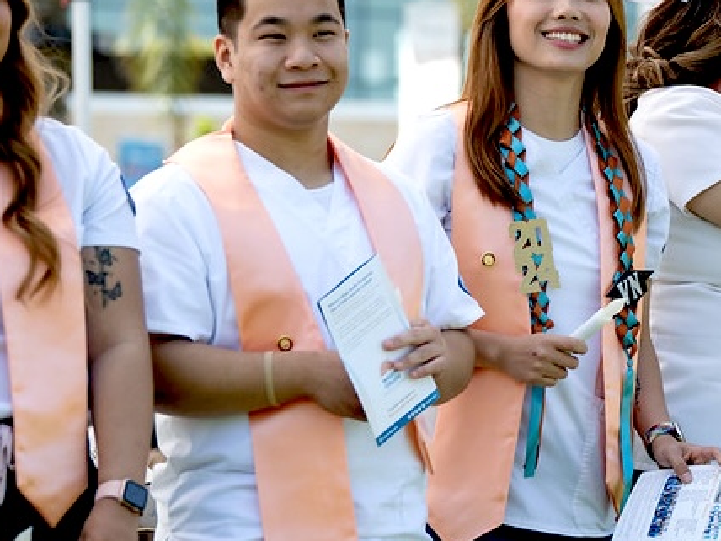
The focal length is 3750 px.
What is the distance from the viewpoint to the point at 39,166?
19.1 ft

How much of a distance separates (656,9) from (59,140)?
7.88 feet

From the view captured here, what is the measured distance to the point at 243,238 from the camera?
629 cm

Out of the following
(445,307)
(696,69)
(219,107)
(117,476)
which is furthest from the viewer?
(219,107)

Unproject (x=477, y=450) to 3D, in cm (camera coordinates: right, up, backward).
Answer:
(22, -35, -719)

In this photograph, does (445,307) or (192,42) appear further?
(192,42)

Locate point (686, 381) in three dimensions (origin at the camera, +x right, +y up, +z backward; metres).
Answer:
(0.67, -0.23, -7.75)

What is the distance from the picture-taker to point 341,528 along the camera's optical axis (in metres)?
6.25

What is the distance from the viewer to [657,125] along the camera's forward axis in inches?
312

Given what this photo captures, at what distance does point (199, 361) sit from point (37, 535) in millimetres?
609

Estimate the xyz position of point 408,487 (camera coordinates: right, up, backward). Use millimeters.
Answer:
(83, -376, -6491)

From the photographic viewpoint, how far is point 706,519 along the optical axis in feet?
22.6

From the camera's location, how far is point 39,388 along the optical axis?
18.4ft

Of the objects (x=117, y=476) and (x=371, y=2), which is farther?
(x=371, y=2)

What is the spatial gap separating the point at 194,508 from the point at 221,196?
1.78ft

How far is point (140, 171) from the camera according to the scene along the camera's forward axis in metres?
19.0

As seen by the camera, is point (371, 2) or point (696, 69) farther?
point (371, 2)

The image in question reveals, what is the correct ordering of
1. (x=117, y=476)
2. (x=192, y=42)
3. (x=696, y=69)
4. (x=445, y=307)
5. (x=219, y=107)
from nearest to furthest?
(x=117, y=476), (x=445, y=307), (x=696, y=69), (x=192, y=42), (x=219, y=107)

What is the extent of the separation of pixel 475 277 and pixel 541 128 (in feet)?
1.34

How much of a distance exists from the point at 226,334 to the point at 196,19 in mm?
46068

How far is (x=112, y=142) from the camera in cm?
6553

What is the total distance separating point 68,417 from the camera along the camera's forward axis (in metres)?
5.66

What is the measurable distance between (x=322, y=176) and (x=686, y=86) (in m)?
1.45
